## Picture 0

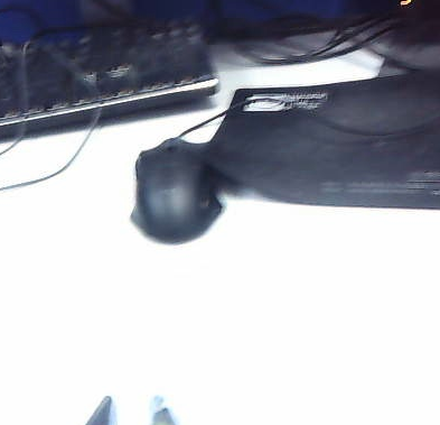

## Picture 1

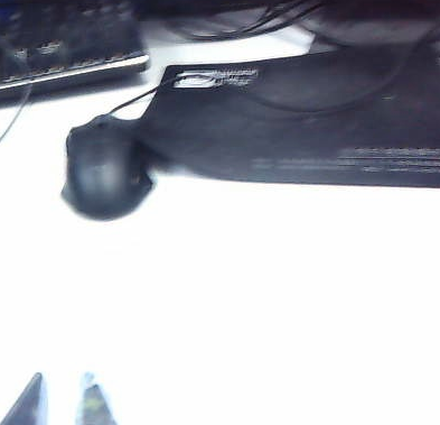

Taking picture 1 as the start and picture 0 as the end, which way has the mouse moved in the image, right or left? right
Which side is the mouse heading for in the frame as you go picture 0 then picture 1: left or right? left
